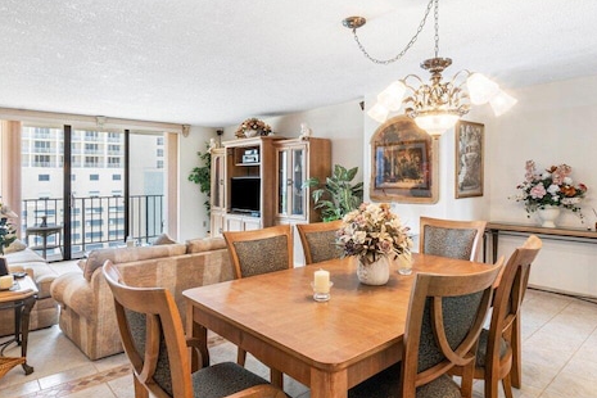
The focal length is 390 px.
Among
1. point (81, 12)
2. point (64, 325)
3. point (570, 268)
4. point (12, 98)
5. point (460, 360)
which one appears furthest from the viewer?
point (12, 98)

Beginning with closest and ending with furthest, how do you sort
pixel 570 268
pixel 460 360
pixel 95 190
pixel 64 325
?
pixel 460 360
pixel 64 325
pixel 570 268
pixel 95 190

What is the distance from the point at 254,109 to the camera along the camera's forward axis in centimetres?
582

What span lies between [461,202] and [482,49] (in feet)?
6.10

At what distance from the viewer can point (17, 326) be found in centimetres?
302

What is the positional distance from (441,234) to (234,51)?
2.20m

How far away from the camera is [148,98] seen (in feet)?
16.1

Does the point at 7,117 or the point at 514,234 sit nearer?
the point at 514,234

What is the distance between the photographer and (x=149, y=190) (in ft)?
24.2

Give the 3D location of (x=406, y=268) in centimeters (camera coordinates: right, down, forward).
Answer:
(65, 42, 234)

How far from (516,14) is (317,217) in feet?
11.3

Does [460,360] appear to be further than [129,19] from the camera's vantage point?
No

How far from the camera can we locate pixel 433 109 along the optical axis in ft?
7.37

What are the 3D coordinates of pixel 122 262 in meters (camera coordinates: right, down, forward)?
(-1.23, 0.44, 2.75)

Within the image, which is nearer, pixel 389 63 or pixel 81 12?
pixel 81 12

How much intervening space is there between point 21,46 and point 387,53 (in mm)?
2869

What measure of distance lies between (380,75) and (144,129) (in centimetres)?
460

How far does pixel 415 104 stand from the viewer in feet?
7.76

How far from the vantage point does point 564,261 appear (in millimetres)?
4124

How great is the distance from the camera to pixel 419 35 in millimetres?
2732

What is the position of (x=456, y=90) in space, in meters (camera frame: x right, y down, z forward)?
(0.93, -0.64, 2.25)

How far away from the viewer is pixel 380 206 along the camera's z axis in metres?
2.14

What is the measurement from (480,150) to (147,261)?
12.5 ft
